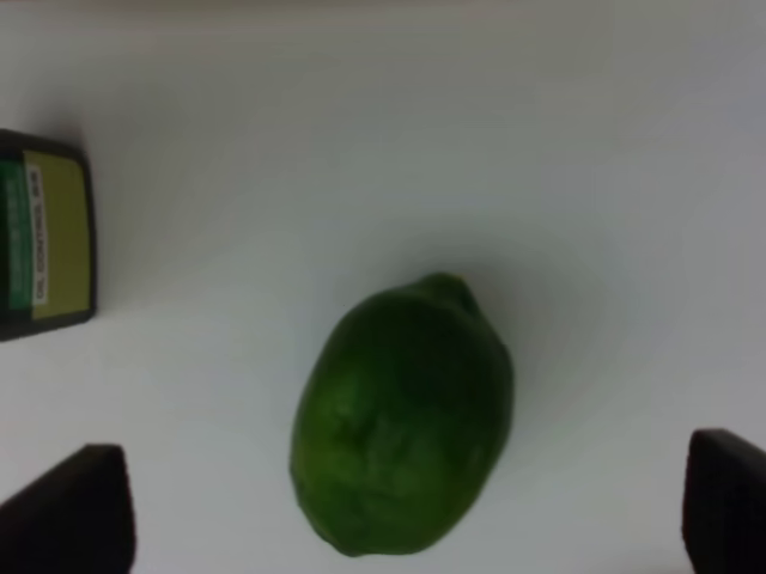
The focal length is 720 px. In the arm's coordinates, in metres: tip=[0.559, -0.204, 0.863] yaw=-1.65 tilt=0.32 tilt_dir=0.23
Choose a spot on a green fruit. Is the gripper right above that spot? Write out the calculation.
Green fruit: pixel (402, 415)
Going straight down, the gripper lands at: (425, 374)
Offset right in the picture ≈ -0.006 m
Offset up in the picture ≈ -0.011 m
Picture right, in the arm's axes = (cos(yaw), sin(yaw)) = (cos(-1.65), sin(-1.65)) = (-0.079, -0.997)
Picture up, in the arm's axes = (-sin(yaw), cos(yaw)) = (0.997, -0.079)
Move = offset right × picture right + offset up × picture up = -0.006 × (-0.079, -0.997) + (-0.011) × (0.997, -0.079) = (-0.010, 0.007) m
New position = tip + move = (0.559, -0.204) + (-0.010, 0.007) = (0.549, -0.197) m
Length of the move = √((-0.010)² + 0.007²) = 0.012 m
Lined up (within 0.02 m)? 0.012 < 0.02, so yes
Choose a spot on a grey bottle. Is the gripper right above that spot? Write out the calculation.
Grey bottle: pixel (41, 236)
Going straight down, the gripper lands at: (425, 374)
Offset right in the picture ≈ -0.123 m
Offset up in the picture ≈ 0.039 m
Picture right, in the arm's axes = (cos(yaw), sin(yaw)) = (cos(-1.65), sin(-1.65)) = (-0.079, -0.997)
Picture up, in the arm's axes = (-sin(yaw), cos(yaw)) = (0.997, -0.079)
Move = offset right × picture right + offset up × picture up = -0.123 × (-0.079, -0.997) + 0.039 × (0.997, -0.079) = (0.049, 0.120) m
New position = tip + move = (0.559, -0.204) + (0.049, 0.120) = (0.608, -0.084) m
Length of the move = √(0.049² + 0.120²) = 0.130 m
Lined up (within 0.02 m)? 0.130 ≥ 0.02, so no
